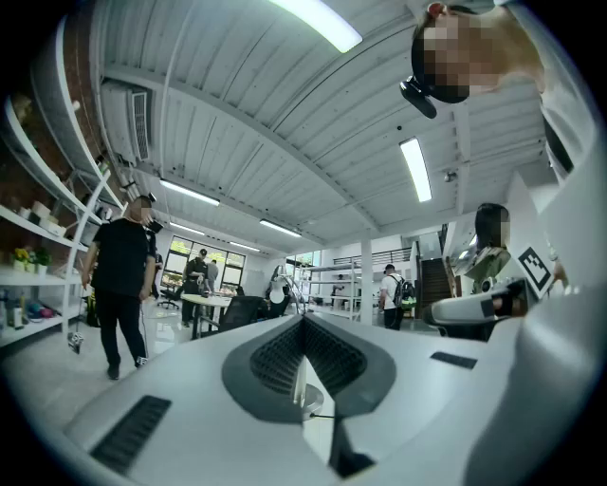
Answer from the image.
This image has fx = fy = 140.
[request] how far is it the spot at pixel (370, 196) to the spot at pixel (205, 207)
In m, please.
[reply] 3.747 meters.
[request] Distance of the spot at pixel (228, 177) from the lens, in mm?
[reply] 2355 millimeters.
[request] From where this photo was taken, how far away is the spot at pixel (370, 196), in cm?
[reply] 254.9 centimeters.
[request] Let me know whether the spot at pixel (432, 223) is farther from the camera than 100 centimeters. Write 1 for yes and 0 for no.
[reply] 1
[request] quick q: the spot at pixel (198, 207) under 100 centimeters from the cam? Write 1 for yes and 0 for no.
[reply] 0
